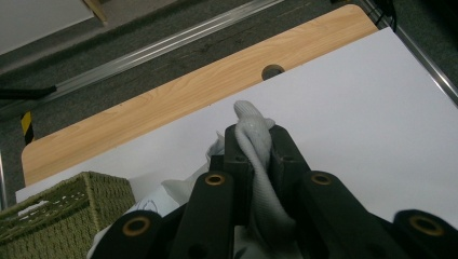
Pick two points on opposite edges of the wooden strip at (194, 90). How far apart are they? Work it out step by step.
Real span ≈ 78.5 cm
Endpoints: (23, 167), (365, 15)
Span in pixels = √((365 - 23)² + (167 - 15)²) = 374 px
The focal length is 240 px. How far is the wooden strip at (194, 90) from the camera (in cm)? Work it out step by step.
Depth = focal length × real span / span in pixels = 240 × 78.5 / 374 = 50.4 cm
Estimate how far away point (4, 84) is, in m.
1.26
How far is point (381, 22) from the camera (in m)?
1.15
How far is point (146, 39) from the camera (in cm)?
124.7
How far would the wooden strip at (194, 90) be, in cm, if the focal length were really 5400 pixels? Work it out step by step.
Depth = focal length × real span / span in pixels = 5400 × 78.5 / 374 = 1133.4 cm
